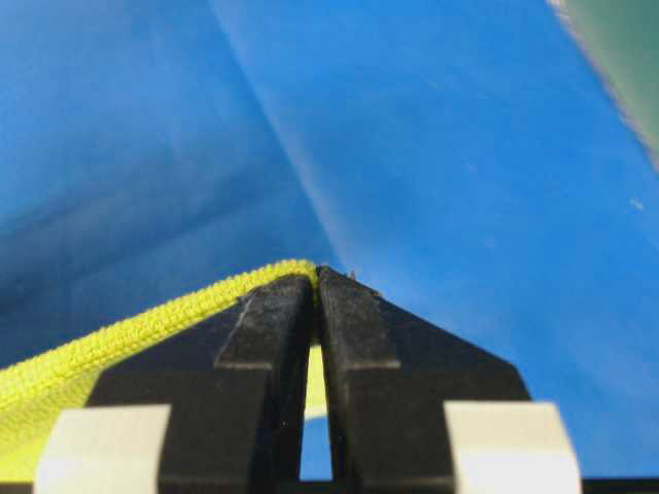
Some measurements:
[INFO] front-most of the surface at (x=543, y=462), the surface at (x=386, y=95): the surface at (x=543, y=462)
[INFO] the surface at (x=277, y=327) or the surface at (x=587, y=339) farther away: the surface at (x=587, y=339)
[INFO] the surface at (x=173, y=394)/the surface at (x=416, y=178) closer to camera: the surface at (x=173, y=394)
[INFO] the surface at (x=145, y=117) depth: 313mm
[INFO] the surface at (x=277, y=327) / the surface at (x=173, y=394) distance: 29mm
[INFO] Euclidean the surface at (x=386, y=95)–the surface at (x=587, y=339): 150mm
